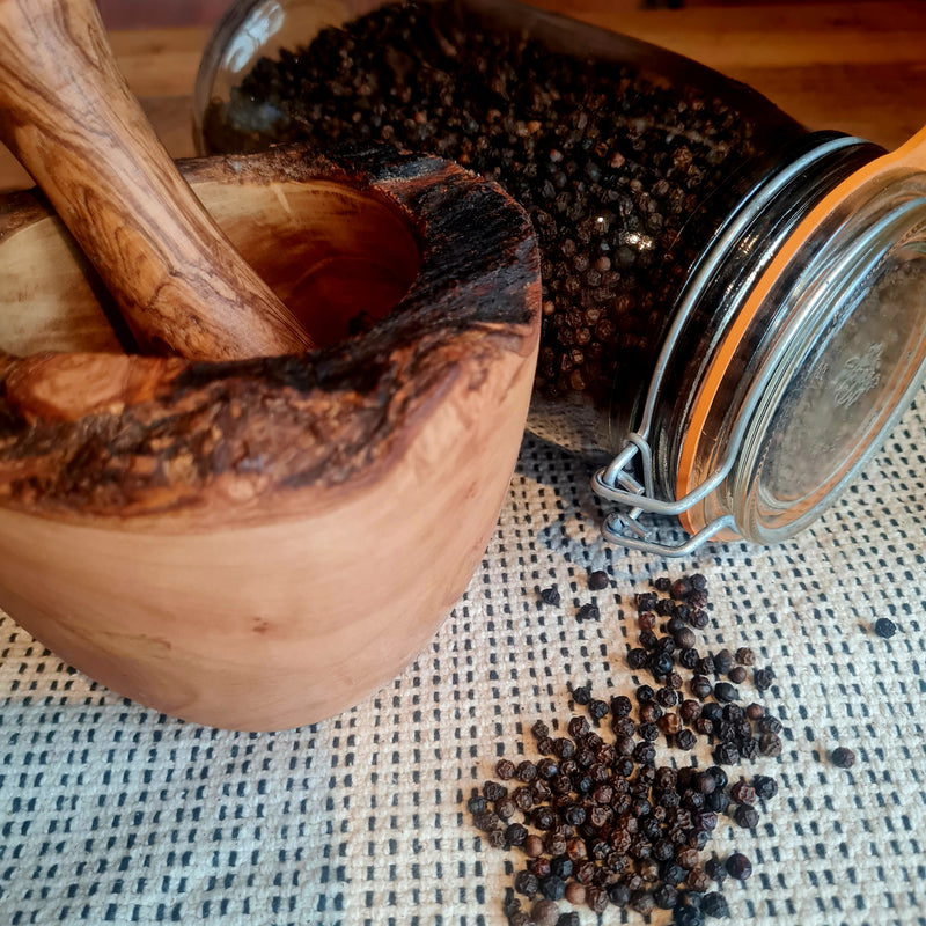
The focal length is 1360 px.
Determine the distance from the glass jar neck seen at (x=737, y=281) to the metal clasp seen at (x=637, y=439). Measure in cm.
4.4
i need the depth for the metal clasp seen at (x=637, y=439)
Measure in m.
0.326
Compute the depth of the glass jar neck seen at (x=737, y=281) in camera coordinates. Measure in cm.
31.9
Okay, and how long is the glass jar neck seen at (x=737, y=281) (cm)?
9.3
